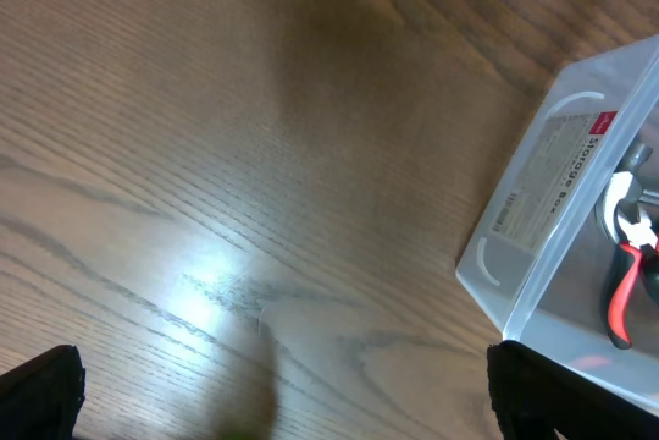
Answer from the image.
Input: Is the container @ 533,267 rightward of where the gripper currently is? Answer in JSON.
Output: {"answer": true}
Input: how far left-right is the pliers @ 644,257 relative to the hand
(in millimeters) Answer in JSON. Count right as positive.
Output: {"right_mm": 248}
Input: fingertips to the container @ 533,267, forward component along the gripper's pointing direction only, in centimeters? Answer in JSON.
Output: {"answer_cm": 9.1}
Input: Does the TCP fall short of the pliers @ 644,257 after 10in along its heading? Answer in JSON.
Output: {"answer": false}
